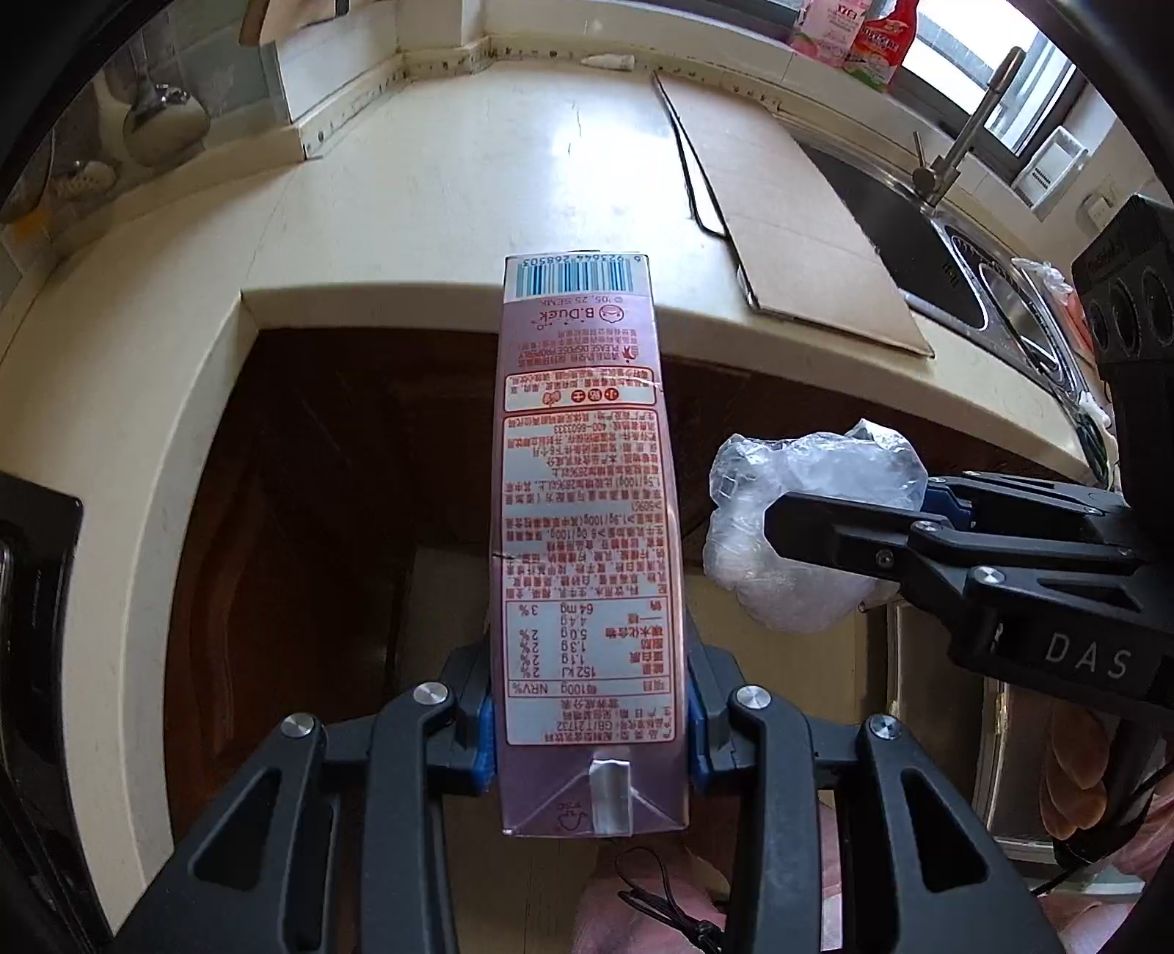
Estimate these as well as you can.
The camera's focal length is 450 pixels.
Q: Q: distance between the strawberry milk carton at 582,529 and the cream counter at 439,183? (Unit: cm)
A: My estimate is 30.2 cm.
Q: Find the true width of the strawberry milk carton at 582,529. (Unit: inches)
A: Probably around 1.4 in.
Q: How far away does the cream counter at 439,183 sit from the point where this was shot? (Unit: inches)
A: I'd estimate 9.9 in.
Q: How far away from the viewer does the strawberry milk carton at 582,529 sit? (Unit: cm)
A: Looks like 8.2 cm.
